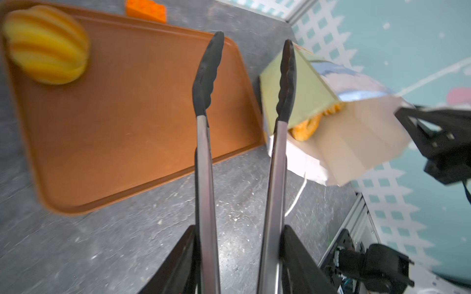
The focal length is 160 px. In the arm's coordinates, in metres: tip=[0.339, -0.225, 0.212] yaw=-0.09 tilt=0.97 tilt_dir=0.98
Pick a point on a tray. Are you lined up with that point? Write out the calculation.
Tray: at (108, 128)
Going straight down, the gripper lands at: (237, 237)
Error right in the picture ≈ -0.087 m
Error up in the picture ≈ 0.115 m
Picture right, in the arm's axes = (cos(yaw), sin(yaw)) = (cos(-0.09), sin(-0.09)) = (0.996, -0.090)
Picture up, in the arm's axes = (-sin(yaw), cos(yaw)) = (0.090, 0.996)
Move = error right × picture right + error up × picture up = -0.087 × (0.996, -0.090) + 0.115 × (0.090, 0.996) = (-0.076, 0.122) m
Target = tip + move = (0.339, -0.225) + (-0.076, 0.122) = (0.263, -0.103) m
Distance to move = √((-0.076)² + 0.122²) = 0.144 m
Lined up (within 0.02 m)? 0.144 ≥ 0.02, so no
